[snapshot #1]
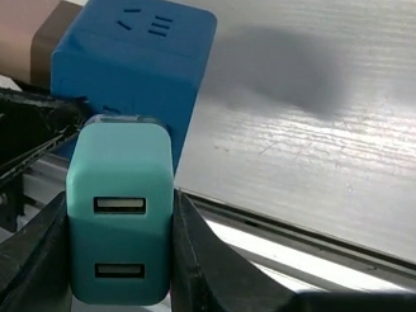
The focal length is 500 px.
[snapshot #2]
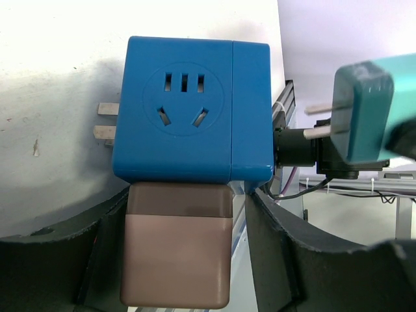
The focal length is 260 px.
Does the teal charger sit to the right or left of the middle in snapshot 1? left
